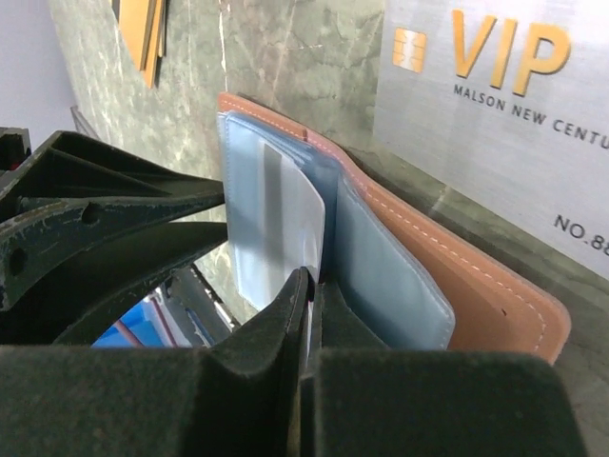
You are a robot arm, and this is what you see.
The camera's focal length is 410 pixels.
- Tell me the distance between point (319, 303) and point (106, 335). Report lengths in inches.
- Best guess: 23.7 in.
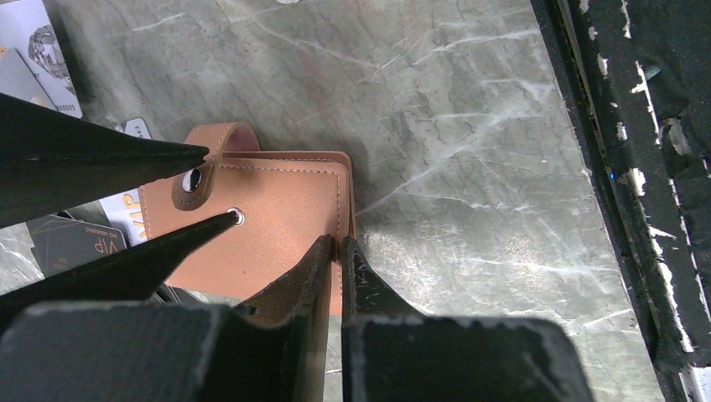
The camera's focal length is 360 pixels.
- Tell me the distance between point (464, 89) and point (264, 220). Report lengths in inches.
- Best guess: 3.7 in.
